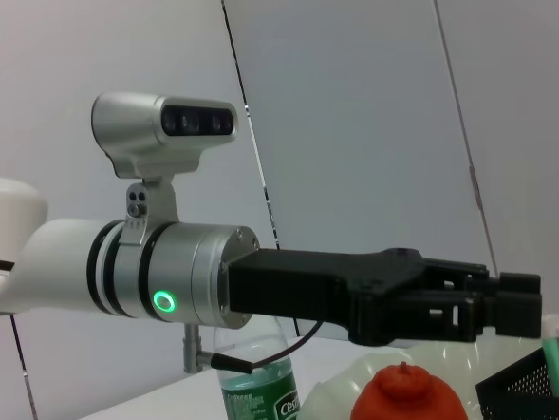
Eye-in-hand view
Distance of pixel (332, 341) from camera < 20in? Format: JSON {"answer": false}
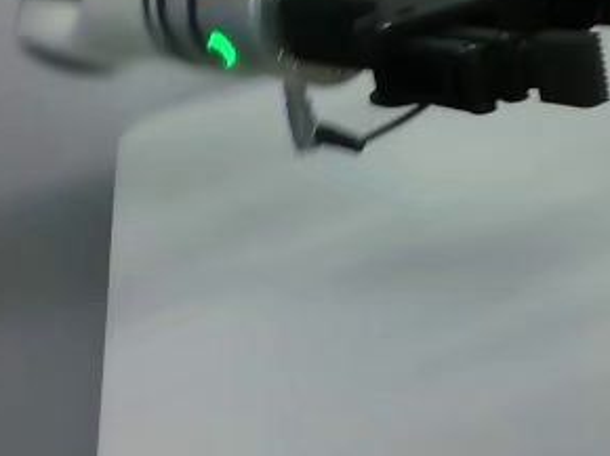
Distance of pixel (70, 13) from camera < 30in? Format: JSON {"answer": true}
